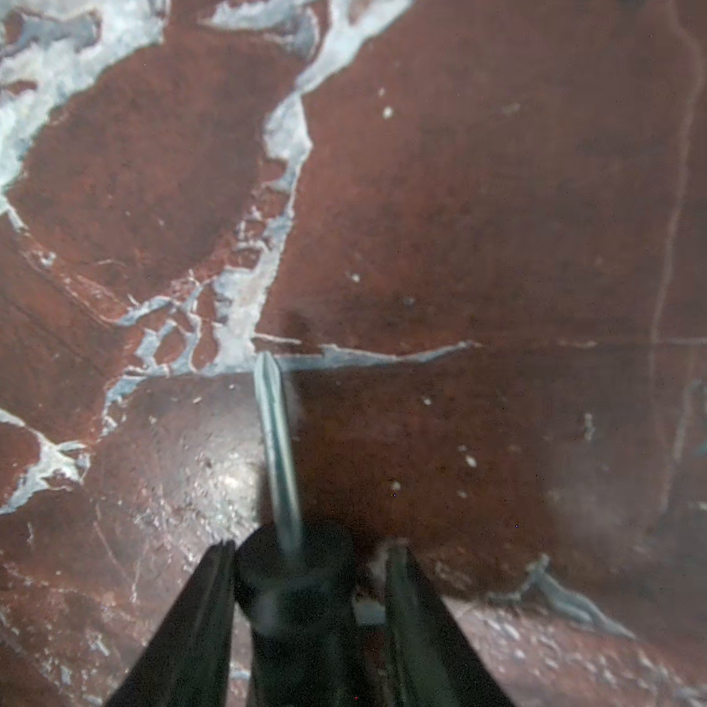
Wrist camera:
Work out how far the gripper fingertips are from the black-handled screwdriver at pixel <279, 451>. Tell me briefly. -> The black-handled screwdriver at pixel <279, 451> sits 2.8cm from the gripper's fingertips.
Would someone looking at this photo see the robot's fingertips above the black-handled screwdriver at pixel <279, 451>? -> No.
